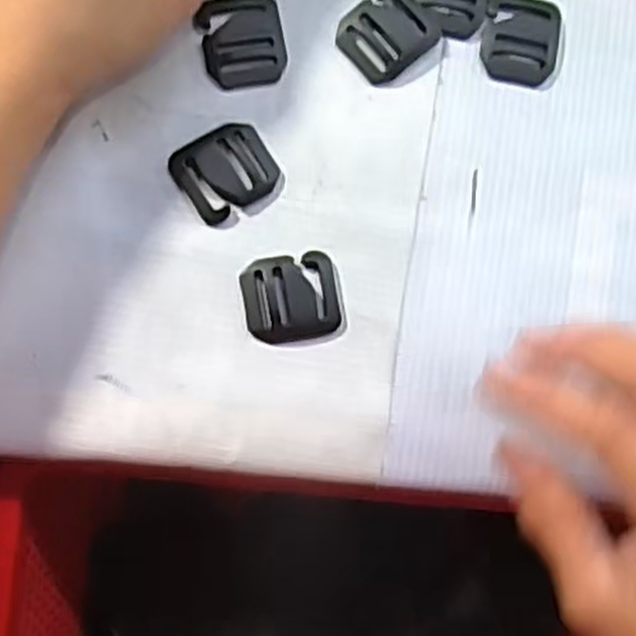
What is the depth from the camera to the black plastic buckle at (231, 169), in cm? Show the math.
Edge pixels: (182, 194), (266, 146)
Physical size parallel to the image plane ≈ 3.6 cm
Size in the image = √((266 − 182)² + (194 − 146)²) = 97 px
Focal length ≈ 790 px
Depth = focal length × physical size ÷ size in the image = 790 × 3.6 ÷ 97 = 29.3 cm
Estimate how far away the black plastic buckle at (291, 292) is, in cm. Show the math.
Edge pixels: (243, 307), (339, 291)
Physical size parallel to the image plane ≈ 3.6 cm
Size in the image = √((339 − 243)² + (307 − 291)²) = 97 px
Depth = focal length × physical size ÷ size in the image = 790 × 3.6 ÷ 97 = 29.3 cm
